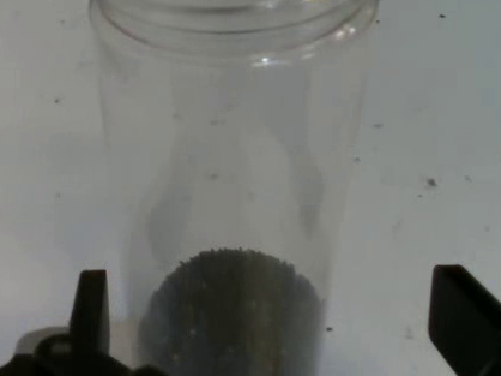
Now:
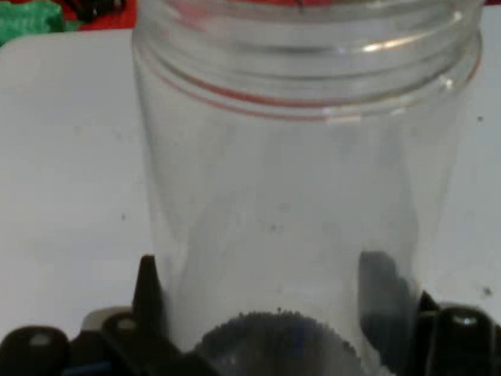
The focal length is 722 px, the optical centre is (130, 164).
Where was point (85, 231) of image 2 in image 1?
[15, 114]
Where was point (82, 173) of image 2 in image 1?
[18, 58]
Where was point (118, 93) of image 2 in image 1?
out of view
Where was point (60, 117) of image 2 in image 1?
[1, 2]
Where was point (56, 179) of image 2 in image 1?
out of view
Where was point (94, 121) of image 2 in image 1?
[36, 7]
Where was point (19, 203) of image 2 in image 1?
out of view
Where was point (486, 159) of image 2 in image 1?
[444, 55]
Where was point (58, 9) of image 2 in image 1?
out of view
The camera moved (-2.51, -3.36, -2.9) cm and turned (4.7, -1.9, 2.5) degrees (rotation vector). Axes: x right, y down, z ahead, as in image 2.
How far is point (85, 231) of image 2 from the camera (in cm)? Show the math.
Match in image 1: (15, 114)
Lens distortion: small
Corrected for the turn = (15, 114) rotated by (-4.7, 1.9, -2.5) degrees = (39, 178)
Parallax in y = 178 - 231 = -53 px
Pixels from centre = 178 - 164 = 14 px
Depth = (focal length * move down - pixels from centre * move ahead) / parallax = (722 * (-3.36) - 14 * (-2.9)) / (-53) = (-2425.92 - (-40.6)) / (-53) = -2385.32 / (-53) = 45.0 cm
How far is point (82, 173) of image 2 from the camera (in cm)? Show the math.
Match in image 1: (18, 58)
Lens distortion: small
Corrected for the turn = (18, 58) rotated by (-4.7, 1.9, -2.5) degrees = (40, 123)
Parallax in y = 123 - 173 = -50 px
Pixels from centre = 123 - 164 = -41 px
Depth = (focal length * move down - pixels from centre * move ahead) / parallax = (722 * (-3.36) - (-41) * (-2.9)) / (-50) = (-2425.92 - 118.9) / (-50) = -2544.82 / (-50) = 50.9 cm
